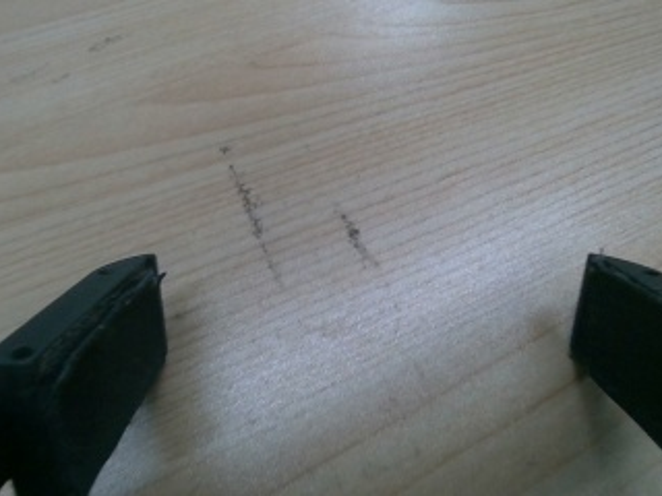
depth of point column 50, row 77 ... 0.130 meters.
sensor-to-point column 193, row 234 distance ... 0.109 meters.
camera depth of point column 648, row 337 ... 0.071 meters.
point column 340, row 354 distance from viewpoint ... 0.097 meters.
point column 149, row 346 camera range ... 0.079 meters.
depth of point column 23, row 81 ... 0.129 meters.
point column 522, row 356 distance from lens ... 0.098 meters.
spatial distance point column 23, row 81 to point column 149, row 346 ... 0.102 meters.
